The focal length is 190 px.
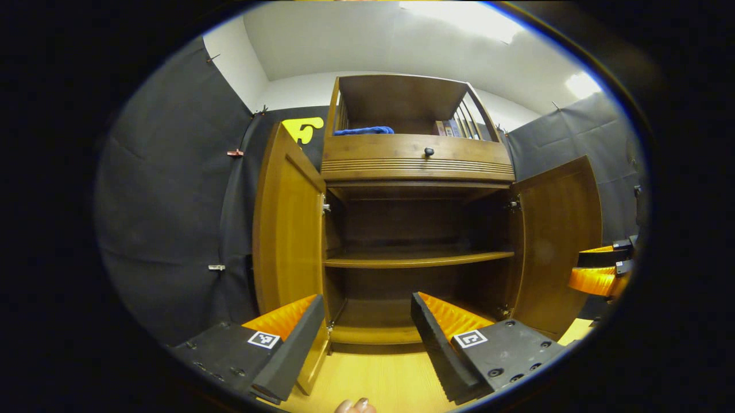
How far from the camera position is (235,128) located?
2.643 ft

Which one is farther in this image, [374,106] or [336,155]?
[374,106]

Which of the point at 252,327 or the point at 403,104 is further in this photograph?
the point at 403,104

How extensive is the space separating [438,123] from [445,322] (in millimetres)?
914

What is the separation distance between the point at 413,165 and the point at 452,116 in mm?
686

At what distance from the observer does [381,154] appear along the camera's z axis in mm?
456

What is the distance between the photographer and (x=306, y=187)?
316 millimetres

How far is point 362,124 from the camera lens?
0.913 m

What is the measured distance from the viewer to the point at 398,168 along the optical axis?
1.462 feet

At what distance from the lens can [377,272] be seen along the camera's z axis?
735 millimetres

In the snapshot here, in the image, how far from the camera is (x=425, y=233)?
762 millimetres

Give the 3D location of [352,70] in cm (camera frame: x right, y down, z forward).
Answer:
(-12.6, -158.7, 135.2)

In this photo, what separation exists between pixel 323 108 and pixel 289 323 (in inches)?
48.25

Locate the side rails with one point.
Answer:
(469, 120)

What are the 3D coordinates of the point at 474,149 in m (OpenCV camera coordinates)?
(0.315, -0.194, 0.439)

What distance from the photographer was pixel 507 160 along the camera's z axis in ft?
1.382

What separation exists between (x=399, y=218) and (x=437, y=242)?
21.2cm

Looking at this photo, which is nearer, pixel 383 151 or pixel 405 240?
pixel 383 151
